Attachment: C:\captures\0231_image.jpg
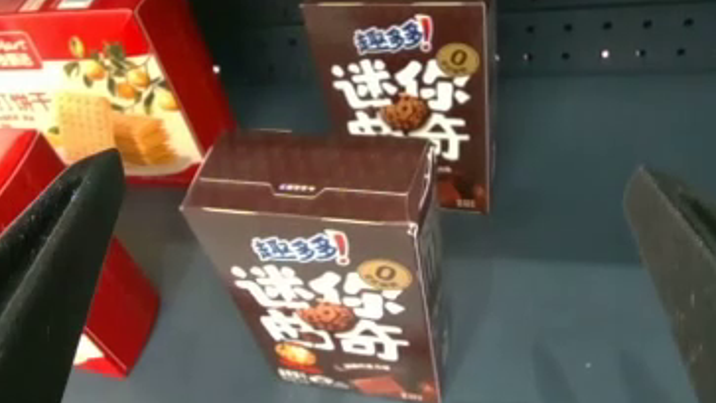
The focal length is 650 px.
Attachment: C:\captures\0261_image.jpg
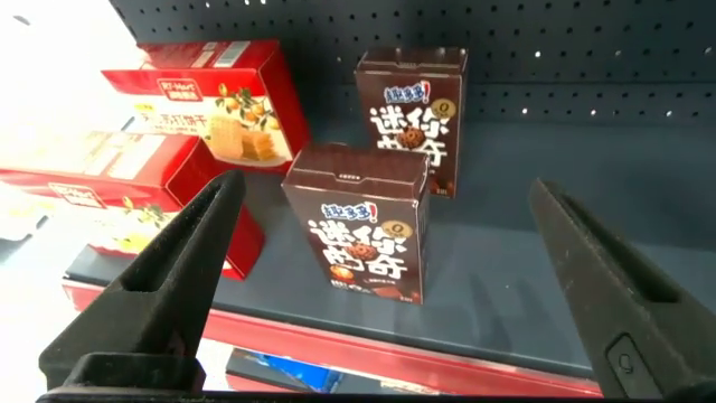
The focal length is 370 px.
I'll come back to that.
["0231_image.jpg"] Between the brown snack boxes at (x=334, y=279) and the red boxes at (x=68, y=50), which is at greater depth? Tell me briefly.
The red boxes lies farther out.
